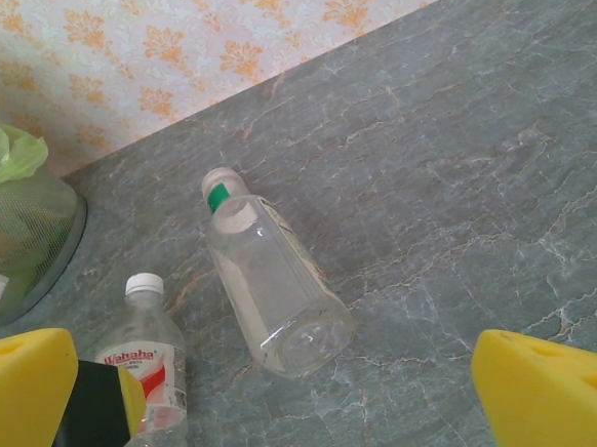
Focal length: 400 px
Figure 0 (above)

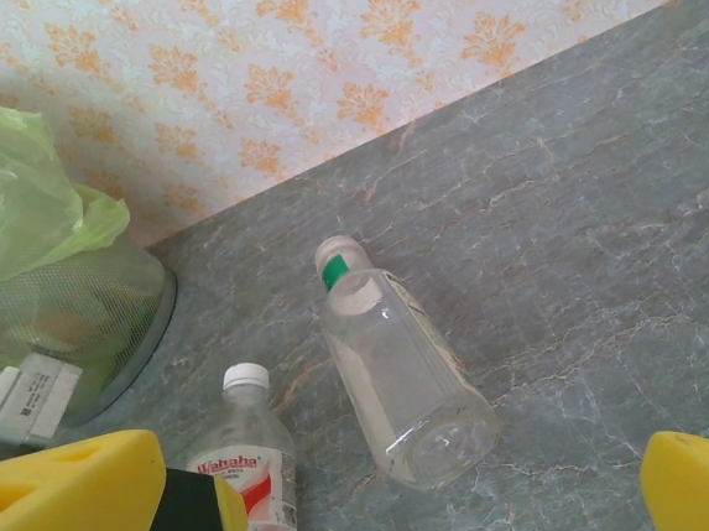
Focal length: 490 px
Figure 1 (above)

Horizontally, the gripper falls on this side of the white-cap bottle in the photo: right
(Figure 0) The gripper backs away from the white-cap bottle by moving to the right.
